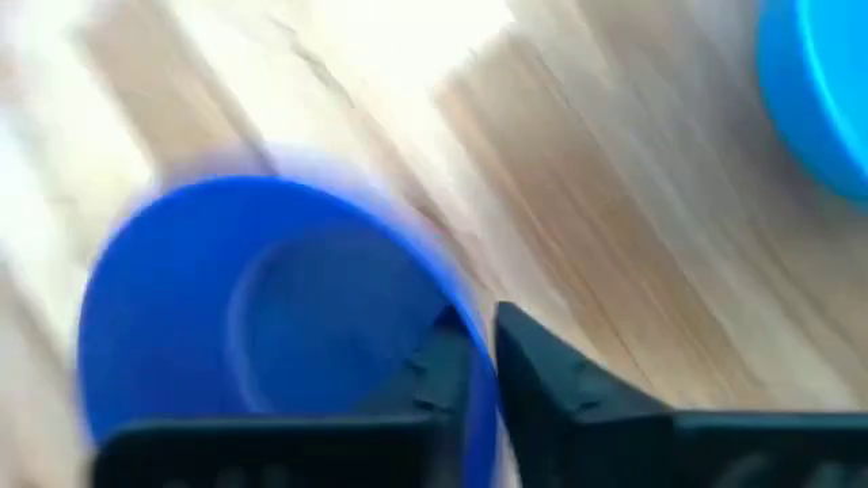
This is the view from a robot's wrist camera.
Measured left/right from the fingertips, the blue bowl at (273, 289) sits six centimetres left.
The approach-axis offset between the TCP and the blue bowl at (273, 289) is two centimetres.
